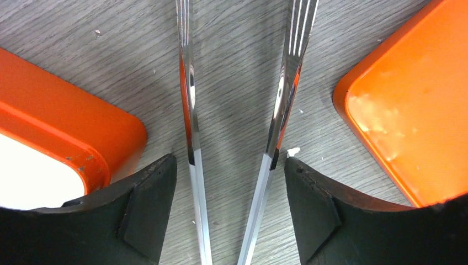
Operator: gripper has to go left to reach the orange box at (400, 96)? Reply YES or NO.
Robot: NO.
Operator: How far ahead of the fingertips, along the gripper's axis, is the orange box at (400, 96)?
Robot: Roughly 2.3 centimeters.
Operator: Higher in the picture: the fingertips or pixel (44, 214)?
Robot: The fingertips.
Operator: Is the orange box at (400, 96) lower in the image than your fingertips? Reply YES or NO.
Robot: NO.
